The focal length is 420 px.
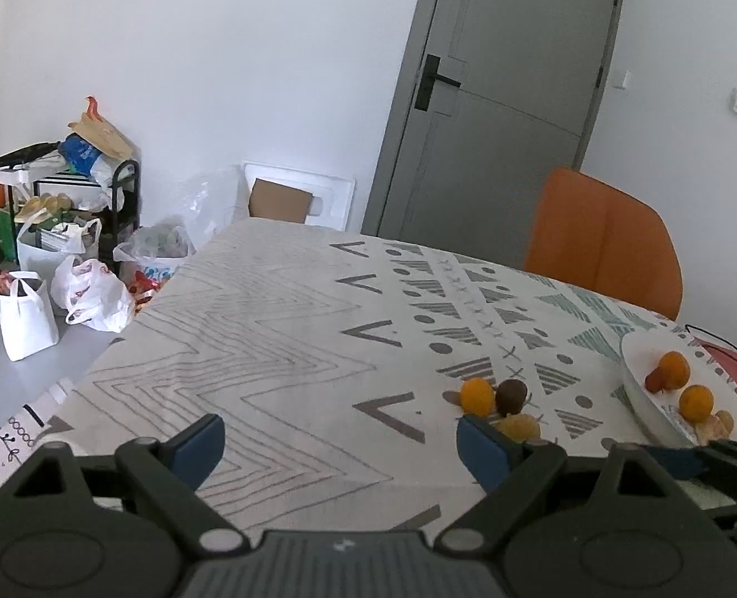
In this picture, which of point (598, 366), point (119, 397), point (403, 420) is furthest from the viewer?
point (598, 366)

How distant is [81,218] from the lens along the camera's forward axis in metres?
1.312

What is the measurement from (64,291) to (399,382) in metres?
1.391

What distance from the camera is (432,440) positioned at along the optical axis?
23.2 centimetres

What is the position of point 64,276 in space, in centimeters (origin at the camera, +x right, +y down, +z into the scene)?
(-104.7, -9.3, 114.4)

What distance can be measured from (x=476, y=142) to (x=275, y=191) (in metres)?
0.854

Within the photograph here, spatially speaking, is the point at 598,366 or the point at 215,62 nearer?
the point at 598,366

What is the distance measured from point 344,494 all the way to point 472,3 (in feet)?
5.823

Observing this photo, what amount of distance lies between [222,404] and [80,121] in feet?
5.788

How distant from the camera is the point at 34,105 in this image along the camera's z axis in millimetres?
1307

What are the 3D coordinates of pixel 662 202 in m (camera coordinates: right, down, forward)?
(1.028, -0.351, 1.140)

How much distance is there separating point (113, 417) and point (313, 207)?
1563 millimetres

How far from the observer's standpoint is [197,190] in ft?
4.736

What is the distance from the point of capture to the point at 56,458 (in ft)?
0.228

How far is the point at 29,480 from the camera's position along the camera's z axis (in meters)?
0.061

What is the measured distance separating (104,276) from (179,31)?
103.7 cm

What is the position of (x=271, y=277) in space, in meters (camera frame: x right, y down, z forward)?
(-0.086, -0.019, 0.359)

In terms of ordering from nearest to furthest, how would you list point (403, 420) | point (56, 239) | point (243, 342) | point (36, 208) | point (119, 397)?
1. point (119, 397)
2. point (403, 420)
3. point (243, 342)
4. point (56, 239)
5. point (36, 208)

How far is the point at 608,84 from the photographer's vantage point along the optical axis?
1.439 metres

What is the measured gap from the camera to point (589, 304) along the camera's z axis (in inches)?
19.90

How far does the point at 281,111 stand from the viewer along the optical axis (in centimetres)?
150.7

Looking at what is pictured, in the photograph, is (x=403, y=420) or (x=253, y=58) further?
(x=253, y=58)

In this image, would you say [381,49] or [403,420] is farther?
[381,49]
